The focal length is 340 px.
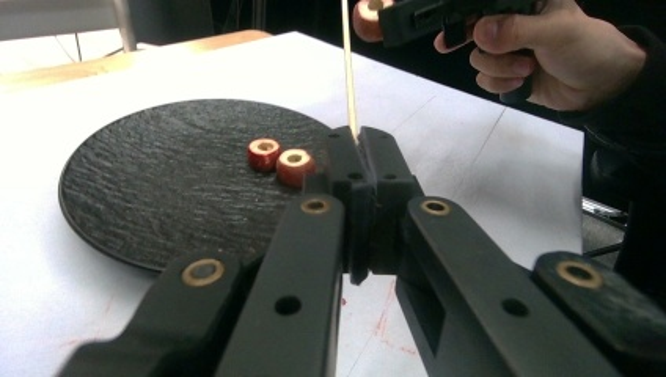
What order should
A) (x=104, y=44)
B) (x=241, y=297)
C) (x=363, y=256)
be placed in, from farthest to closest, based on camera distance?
(x=104, y=44)
(x=363, y=256)
(x=241, y=297)

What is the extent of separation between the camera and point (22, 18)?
1.486 m

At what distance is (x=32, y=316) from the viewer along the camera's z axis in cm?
17.0

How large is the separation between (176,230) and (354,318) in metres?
0.120

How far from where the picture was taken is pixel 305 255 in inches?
2.59

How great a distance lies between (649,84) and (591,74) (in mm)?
44

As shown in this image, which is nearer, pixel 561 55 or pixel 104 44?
pixel 561 55

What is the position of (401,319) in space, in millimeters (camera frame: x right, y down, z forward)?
(40, 78, 202)

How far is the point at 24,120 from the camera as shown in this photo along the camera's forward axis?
29.6cm

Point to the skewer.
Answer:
(349, 71)

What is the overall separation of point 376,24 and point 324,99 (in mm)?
188

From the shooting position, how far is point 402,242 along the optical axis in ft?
0.292

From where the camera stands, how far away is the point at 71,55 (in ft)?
5.454

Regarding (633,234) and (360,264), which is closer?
(360,264)

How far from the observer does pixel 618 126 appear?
0.898ft

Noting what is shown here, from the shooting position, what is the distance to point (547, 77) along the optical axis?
0.902 feet

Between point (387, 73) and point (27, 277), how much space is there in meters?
0.494

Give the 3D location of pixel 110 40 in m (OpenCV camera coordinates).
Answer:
(-1.105, -0.740, 1.681)
